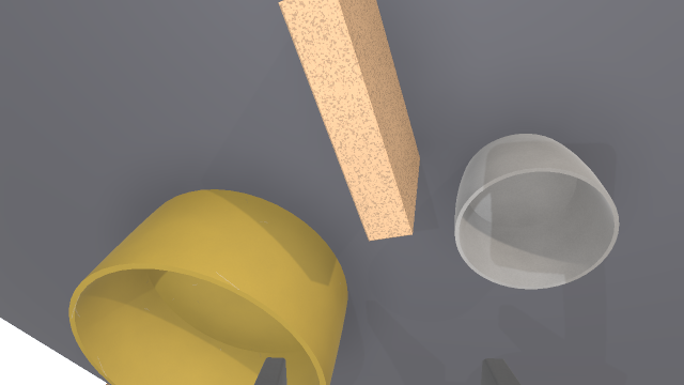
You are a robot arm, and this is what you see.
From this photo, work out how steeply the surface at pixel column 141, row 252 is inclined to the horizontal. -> ~90°
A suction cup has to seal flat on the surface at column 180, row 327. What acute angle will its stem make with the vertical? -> ~87°
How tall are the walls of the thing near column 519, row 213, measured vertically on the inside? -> ~4 cm
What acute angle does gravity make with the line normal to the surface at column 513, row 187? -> ~0°
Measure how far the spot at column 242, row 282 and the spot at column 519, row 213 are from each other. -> ~15 cm
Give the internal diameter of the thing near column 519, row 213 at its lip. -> ~6 cm
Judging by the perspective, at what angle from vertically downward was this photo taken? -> ~34°
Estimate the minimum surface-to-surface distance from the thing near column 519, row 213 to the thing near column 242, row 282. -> ~9 cm
